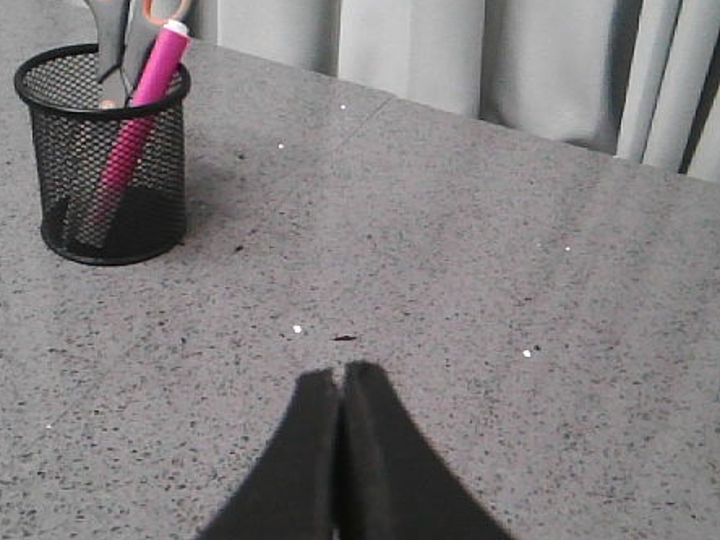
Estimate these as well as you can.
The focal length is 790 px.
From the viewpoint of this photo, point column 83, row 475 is 13.0 inches away.
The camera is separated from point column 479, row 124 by 25.0 inches.
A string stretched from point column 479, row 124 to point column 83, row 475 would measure 16.5 inches.
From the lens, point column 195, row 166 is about 21.1 inches away.
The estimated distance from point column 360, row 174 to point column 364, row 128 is 2.7 inches.
